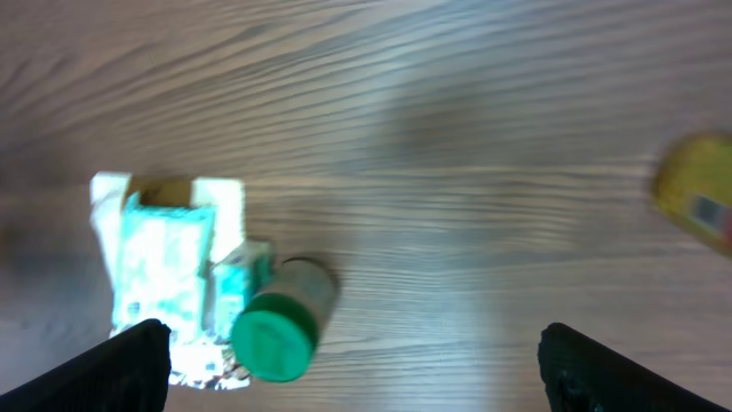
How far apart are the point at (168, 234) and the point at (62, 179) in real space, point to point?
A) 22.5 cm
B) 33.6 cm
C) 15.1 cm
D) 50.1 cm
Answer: C)
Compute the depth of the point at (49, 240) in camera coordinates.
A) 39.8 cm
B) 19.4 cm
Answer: A)
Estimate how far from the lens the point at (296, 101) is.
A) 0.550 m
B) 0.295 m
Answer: B)
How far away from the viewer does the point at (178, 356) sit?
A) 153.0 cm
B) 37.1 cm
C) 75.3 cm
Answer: B)
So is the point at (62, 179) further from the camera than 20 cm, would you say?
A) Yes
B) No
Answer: A)
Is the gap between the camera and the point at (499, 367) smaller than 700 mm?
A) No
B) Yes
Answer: B)
